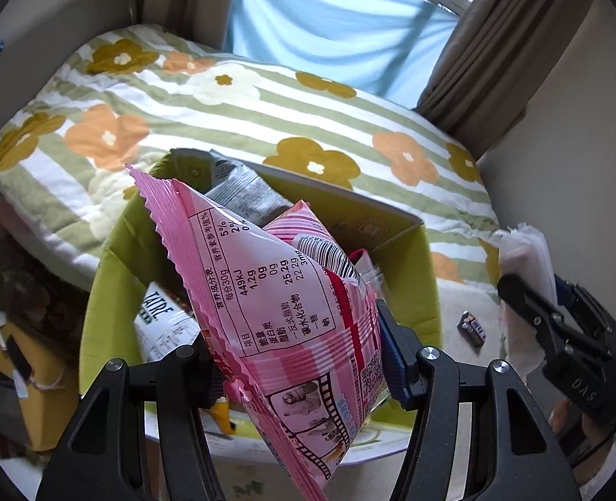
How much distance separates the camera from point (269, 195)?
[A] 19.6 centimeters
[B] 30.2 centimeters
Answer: [A]
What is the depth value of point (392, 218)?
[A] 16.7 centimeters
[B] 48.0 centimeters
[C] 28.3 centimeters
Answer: [C]
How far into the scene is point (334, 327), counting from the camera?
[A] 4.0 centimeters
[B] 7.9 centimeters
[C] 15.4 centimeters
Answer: [B]
